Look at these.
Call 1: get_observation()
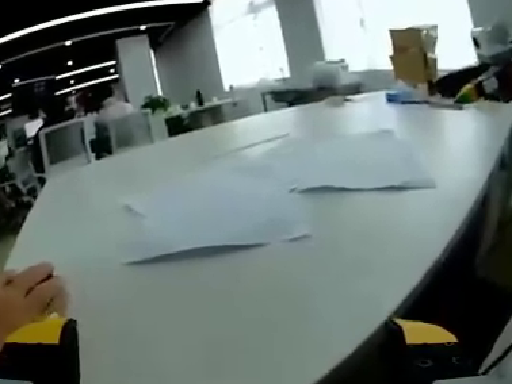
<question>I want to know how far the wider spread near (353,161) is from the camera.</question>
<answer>20.0 in</answer>
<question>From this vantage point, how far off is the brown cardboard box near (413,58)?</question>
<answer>56.6 in</answer>
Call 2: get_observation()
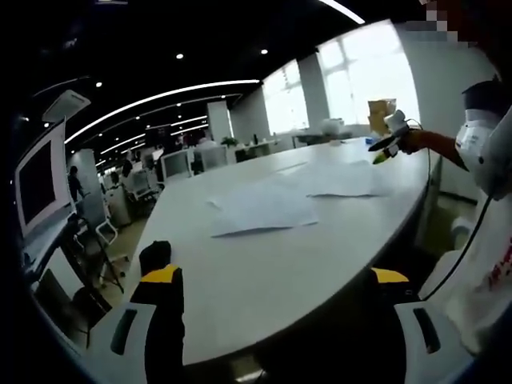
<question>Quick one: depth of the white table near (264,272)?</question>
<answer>8.3 in</answer>
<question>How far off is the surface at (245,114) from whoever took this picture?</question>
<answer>230.6 in</answer>
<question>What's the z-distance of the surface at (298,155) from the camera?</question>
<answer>42.1 in</answer>
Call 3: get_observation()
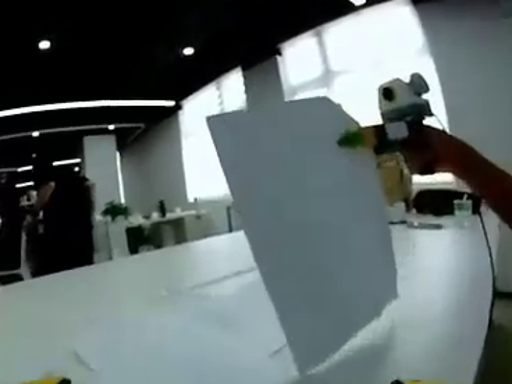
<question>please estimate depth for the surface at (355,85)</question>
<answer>107.2 in</answer>
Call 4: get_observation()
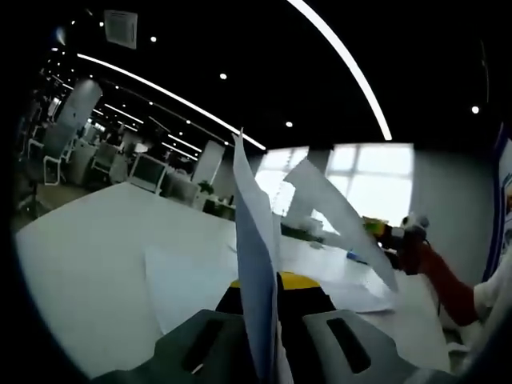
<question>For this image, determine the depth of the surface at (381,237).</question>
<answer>11.9 in</answer>
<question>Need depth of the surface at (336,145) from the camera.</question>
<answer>131.5 in</answer>
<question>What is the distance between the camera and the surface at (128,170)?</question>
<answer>75.6 in</answer>
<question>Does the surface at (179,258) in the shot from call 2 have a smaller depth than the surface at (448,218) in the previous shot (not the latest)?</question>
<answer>yes</answer>
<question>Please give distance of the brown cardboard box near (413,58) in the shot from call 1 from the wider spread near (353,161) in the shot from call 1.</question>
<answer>57.3 in</answer>
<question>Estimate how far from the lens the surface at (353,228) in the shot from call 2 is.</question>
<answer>10.3 in</answer>
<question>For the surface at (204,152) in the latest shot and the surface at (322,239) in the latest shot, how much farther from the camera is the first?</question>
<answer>104.9 in</answer>
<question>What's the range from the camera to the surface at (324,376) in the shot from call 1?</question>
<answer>5.7 in</answer>
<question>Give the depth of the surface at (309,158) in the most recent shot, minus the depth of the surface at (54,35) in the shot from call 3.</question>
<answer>56.2 in</answer>
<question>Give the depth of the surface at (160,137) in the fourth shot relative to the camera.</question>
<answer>91.3 in</answer>
